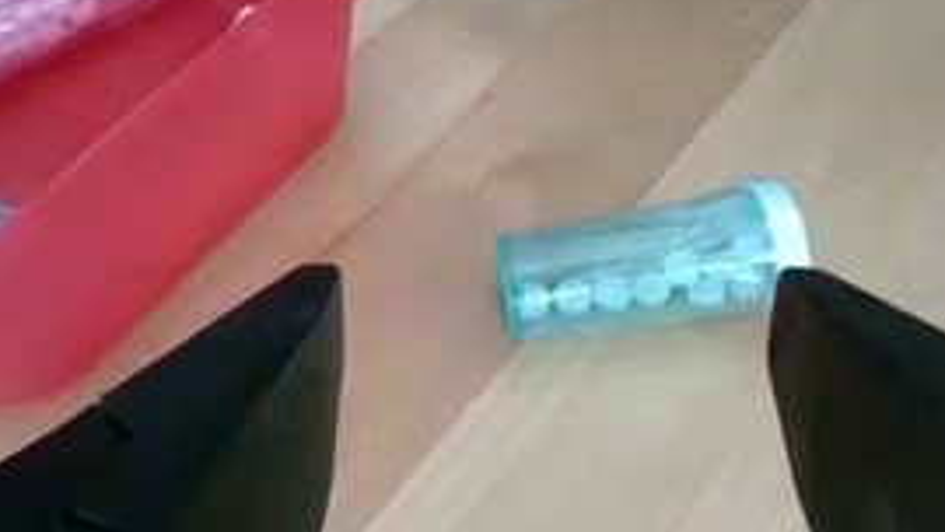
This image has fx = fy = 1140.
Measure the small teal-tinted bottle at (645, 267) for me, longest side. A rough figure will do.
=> about 0.07 metres
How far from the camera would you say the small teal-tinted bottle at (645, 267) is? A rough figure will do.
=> about 0.24 metres
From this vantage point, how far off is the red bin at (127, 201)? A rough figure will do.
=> about 0.21 metres
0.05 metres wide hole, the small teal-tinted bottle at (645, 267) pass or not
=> yep
